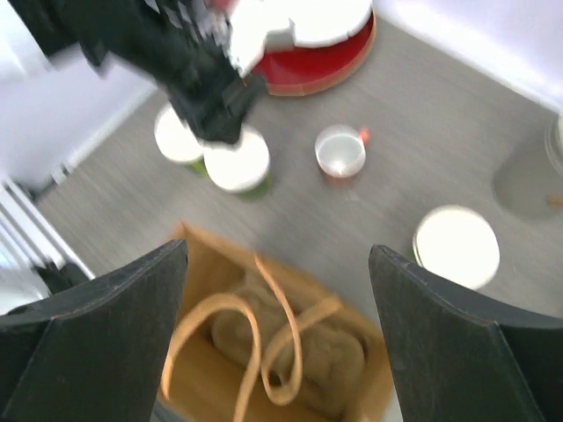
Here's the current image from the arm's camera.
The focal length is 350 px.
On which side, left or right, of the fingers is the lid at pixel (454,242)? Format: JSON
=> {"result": "right"}
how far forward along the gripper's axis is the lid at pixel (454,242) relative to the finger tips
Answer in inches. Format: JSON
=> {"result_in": 5.7}
